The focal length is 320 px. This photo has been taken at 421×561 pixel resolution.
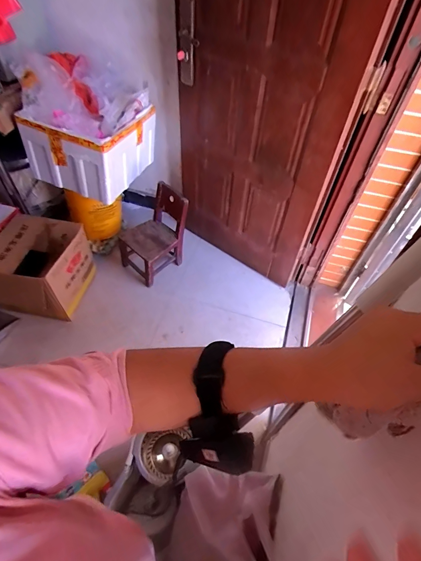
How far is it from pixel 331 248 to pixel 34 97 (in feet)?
4.433

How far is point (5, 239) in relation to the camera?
52.33 inches

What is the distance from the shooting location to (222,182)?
59.55 inches

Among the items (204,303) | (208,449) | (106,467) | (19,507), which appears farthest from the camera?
(204,303)

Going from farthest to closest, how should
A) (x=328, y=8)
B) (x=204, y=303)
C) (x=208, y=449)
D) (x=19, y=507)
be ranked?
(x=204, y=303), (x=328, y=8), (x=208, y=449), (x=19, y=507)

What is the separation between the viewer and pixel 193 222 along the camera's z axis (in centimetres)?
185.2

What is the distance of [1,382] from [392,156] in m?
1.293

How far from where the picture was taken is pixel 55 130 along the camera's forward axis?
1.178 meters

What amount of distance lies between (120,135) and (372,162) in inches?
37.67

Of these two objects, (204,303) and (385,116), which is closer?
(385,116)

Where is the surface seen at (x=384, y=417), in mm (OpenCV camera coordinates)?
(140, 111, 258)

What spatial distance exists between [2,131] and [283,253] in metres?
1.274

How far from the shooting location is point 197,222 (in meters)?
1.841

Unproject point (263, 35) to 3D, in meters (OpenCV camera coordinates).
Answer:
(0.170, -0.785, 1.024)

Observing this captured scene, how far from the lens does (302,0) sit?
920 mm

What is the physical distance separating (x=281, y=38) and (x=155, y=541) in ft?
5.476

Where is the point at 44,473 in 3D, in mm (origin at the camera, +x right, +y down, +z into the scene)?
(-116, 135, 224)

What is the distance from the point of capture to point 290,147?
120.1cm

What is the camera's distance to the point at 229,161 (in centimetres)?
140.8

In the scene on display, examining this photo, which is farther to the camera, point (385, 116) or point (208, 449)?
point (385, 116)

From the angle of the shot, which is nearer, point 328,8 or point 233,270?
point 328,8

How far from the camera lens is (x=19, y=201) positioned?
153.5 cm

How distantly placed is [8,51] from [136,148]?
0.544 metres
